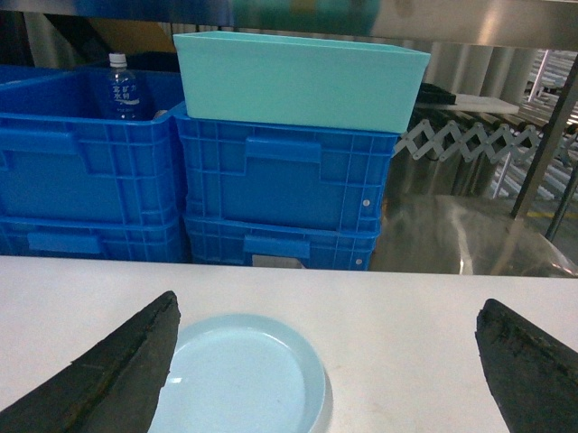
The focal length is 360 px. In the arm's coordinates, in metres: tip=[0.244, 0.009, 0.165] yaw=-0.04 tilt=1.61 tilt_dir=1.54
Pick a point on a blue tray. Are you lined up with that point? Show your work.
Blue tray: at (243, 379)
Going straight down, the gripper lands: below the image
Error right in the image: about -0.050 m
Error up in the image: about 0.176 m
Image right, in the arm's axes = (cos(yaw), sin(yaw)) = (cos(-0.04), sin(-0.04)) = (0.999, -0.040)
Image up, in the arm's axes = (-sin(yaw), cos(yaw)) = (0.040, 0.999)
Move = error right * image right + error up * image up = -0.050 * (0.999, -0.040) + 0.176 * (0.040, 0.999) = (-0.043, 0.178) m
Target = tip + move = (0.244, 0.009) + (-0.043, 0.178) = (0.201, 0.187) m
Distance to move = sqrt((-0.043)^2 + 0.178^2) = 0.183 m
Lined up (within 0.02 m)? 0.183 >= 0.02, so no
